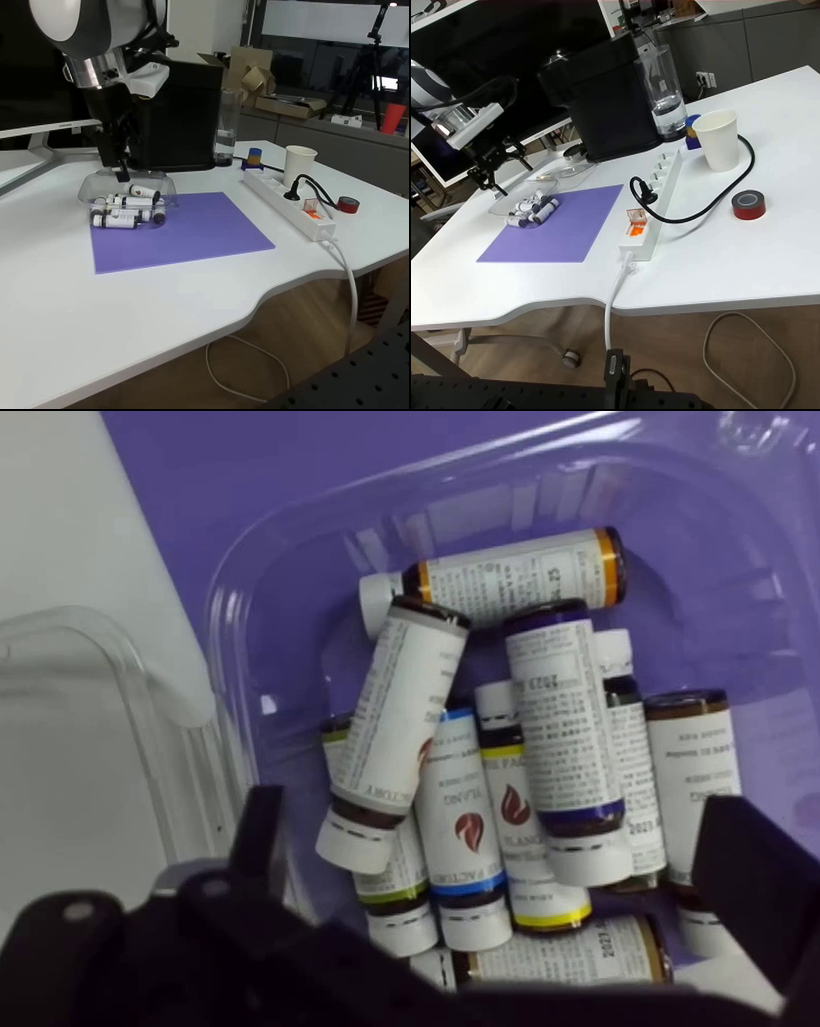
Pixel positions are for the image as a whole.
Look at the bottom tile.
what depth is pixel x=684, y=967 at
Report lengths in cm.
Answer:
25.3 centimetres.
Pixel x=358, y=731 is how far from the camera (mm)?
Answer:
215 millimetres.
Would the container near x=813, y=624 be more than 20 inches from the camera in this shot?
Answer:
No.
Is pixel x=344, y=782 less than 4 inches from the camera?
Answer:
No.
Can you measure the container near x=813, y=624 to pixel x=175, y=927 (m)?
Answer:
0.192 metres.
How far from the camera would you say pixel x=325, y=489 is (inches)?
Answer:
10.1 inches.
